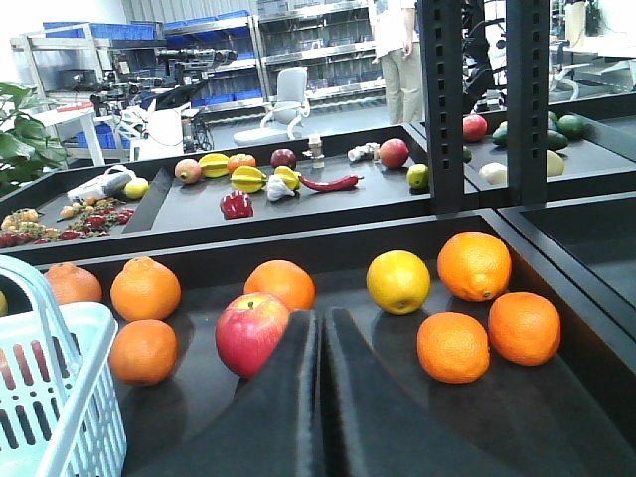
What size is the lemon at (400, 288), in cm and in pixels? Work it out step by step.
Real size ≈ 8.6 cm
Edge pixels: (388, 251), (409, 312)
Size in the image = √((409 − 388)² + (312 − 251)²) = 65 px
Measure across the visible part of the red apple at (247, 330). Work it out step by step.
Real size ≈ 9.4 cm
Edge pixels: (225, 365), (271, 295)
Size in the image = √((271 − 225)² + (365 − 295)²) = 84 px
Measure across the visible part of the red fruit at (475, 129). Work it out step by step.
Real size ≈ 8.0 cm
Edge pixels: (475, 114), (475, 141)
Size in the image = 141 − 114 = 27 px
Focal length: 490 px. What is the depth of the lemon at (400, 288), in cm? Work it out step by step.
Distance from the camera = focal length × real size ÷ size in the image = 490 × 8.6 ÷ 65 = 64.8 cm
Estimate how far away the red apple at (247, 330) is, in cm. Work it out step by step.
Distance from the camera = focal length × real size ÷ size in the image = 490 × 9.4 ÷ 84 = 54.8 cm
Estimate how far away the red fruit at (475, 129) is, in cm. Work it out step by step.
Distance from the camera = focal length × real size ÷ size in the image = 490 × 8.0 ÷ 27 = 145.2 cm
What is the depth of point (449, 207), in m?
0.82
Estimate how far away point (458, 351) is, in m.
0.49
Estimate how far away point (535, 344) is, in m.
0.51
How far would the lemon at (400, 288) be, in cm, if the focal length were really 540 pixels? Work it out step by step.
Distance from the camera = focal length × real size ÷ size in the image = 540 × 8.6 ÷ 65 = 71.4 cm
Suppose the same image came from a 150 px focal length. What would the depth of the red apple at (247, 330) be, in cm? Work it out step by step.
Distance from the camera = focal length × real size ÷ size in the image = 150 × 9.4 ÷ 84 = 16.8 cm
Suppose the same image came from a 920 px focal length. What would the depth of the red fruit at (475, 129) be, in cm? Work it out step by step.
Distance from the camera = focal length × real size ÷ size in the image = 920 × 8.0 ÷ 27 = 272.6 cm
